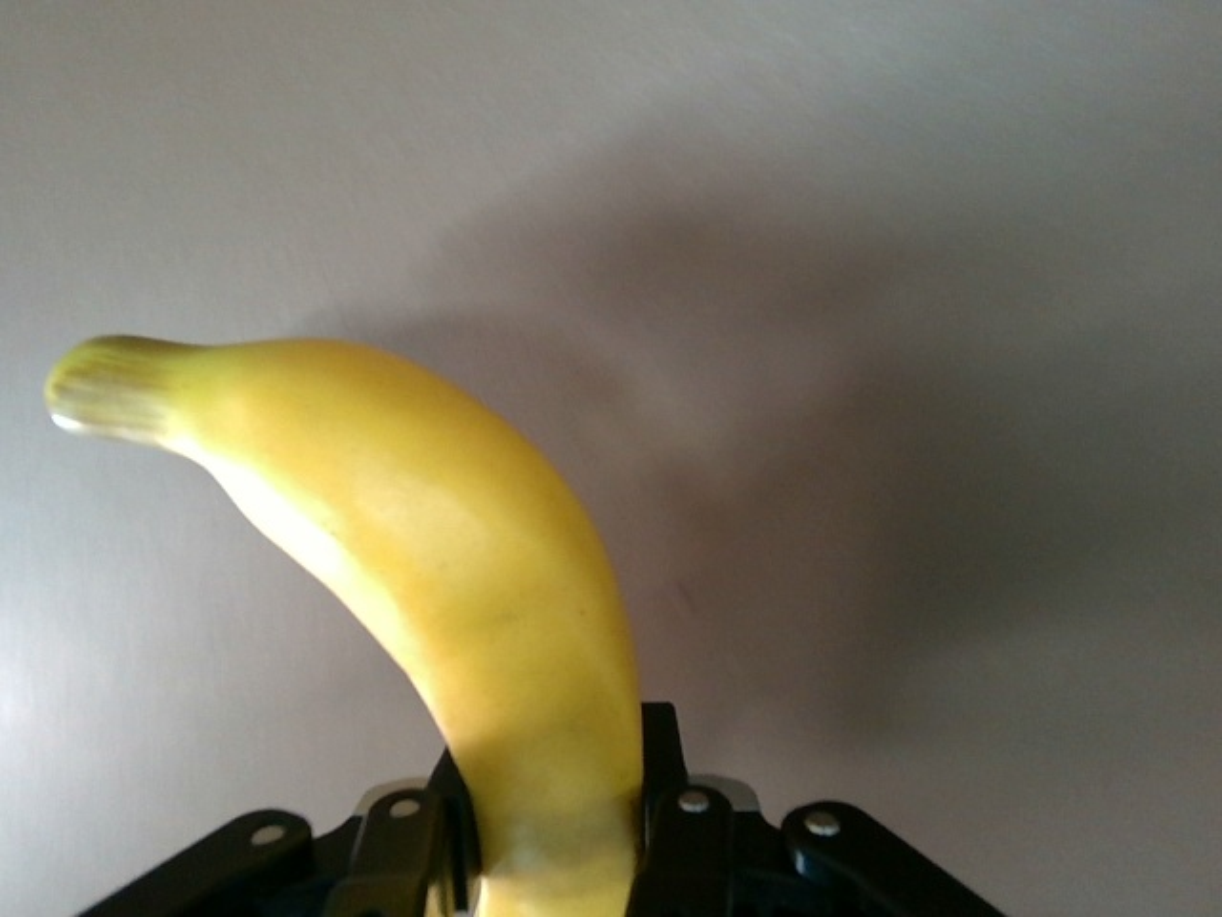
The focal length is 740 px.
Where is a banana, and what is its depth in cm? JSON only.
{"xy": [401, 491], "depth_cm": 10.6}
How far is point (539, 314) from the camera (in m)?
0.159
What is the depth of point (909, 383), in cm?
14.8
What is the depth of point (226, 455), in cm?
10.8
